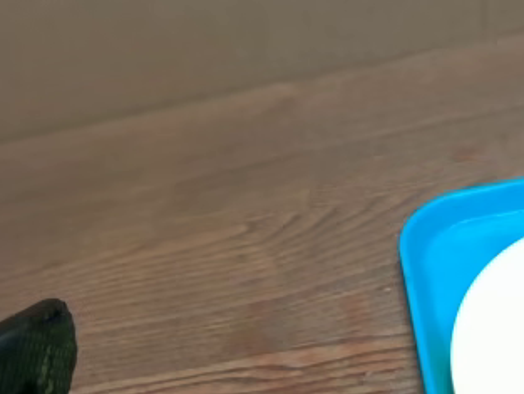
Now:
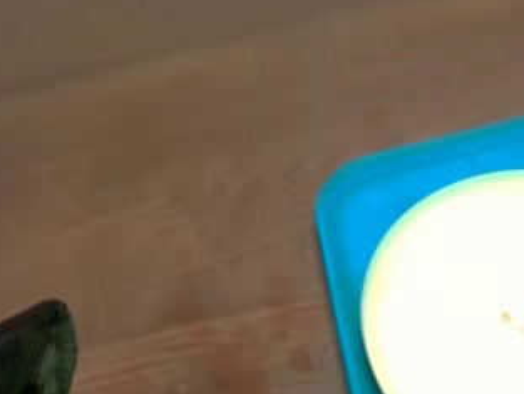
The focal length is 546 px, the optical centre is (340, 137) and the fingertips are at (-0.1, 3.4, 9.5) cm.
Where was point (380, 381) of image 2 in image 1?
out of view
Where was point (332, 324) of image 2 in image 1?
[415, 369]
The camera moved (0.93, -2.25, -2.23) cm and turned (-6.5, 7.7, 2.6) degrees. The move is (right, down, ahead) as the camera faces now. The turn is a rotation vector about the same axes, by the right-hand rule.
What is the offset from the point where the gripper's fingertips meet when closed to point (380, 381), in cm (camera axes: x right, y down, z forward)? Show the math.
Match in image 1: out of view, so can't triangulate
Depth ≈ 26.3 cm
Right of the camera = (x - centre x) * depth / focal length = (380 - 340) * 26.3 / 546 = 1.9 cm
Down from the camera = (y - centre y) * depth / focal length = (381 - 137) * 26.3 / 546 = 11.8 cm
Offset = (right, down, depth) - fingertips = (1.9, 11.8, 26.3) - (-0.1, 3.4, 9.5) = (2.0, 8.4, 16.8) cm
Would the fingertips close on that exact spot? no
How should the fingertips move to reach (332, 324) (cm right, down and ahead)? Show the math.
Match in image 1: (415, 369)
Lens distortion: small
Corrected for the turn = (415, 369) rotated by (6.5, -7.7, -2.6) degrees = (348, 295)
Disparity in y = 295 - 324 = -29 px
Pixels from centre = 295 - 137 = 158 px
Depth = (focal length * move down - pixels from centre * move ahead) / disparity = (546 * (-2.25) - 158 * (-2.23)) / (-29) = (-1228.5 - (-352.34)) / (-29) = -876.16 / (-29) = 30.2 cm
Right of the camera = (x - centre x) * depth / focal length = (332 - 340) * 30.2 / 546 = -0.4 cm
Down from the camera = (y - centre y) * depth / focal length = (324 - 137) * 30.2 / 546 = 10.3 cm
Offset = (right, down, depth) - fingertips = (-0.4, 10.3, 30.2) - (-0.1, 3.4, 9.5) = (-0.3, 6.9, 20.7) cm
Would the fingertips close on that exact spot? no
